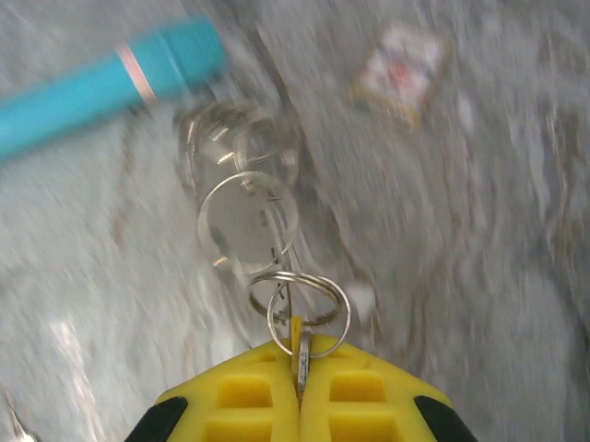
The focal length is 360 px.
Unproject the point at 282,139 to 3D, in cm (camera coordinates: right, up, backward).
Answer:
(-1.0, 6.2, -27.4)

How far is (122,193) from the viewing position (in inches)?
9.91

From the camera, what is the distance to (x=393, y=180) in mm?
265

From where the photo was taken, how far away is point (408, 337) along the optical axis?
0.737ft

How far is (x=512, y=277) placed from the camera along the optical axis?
9.52 inches

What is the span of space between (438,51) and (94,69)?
0.858 feet

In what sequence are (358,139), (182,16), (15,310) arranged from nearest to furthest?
(15,310), (358,139), (182,16)

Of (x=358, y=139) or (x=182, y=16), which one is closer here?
(x=358, y=139)

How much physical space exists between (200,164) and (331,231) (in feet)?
0.35

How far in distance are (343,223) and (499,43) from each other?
23.3 cm

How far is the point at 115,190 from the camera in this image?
253 millimetres

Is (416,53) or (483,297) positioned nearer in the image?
(483,297)

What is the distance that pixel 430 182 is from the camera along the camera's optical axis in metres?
0.27

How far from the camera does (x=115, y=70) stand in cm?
24.7

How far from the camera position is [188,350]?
0.22m

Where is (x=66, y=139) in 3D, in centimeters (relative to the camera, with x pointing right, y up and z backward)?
(-17.1, 6.1, -26.6)

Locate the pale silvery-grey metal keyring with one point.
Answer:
(293,277)

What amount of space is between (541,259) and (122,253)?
0.29 m
